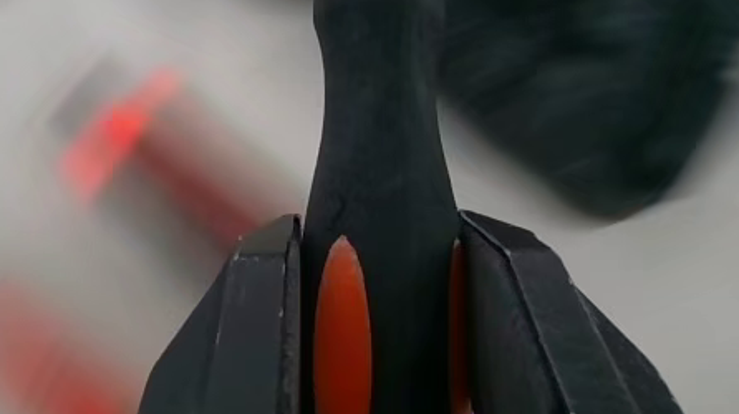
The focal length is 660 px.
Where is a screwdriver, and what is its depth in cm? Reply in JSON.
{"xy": [385, 389], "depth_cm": 7.9}
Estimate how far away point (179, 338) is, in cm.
6.8
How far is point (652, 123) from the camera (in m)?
0.260
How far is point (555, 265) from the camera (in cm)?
7.4
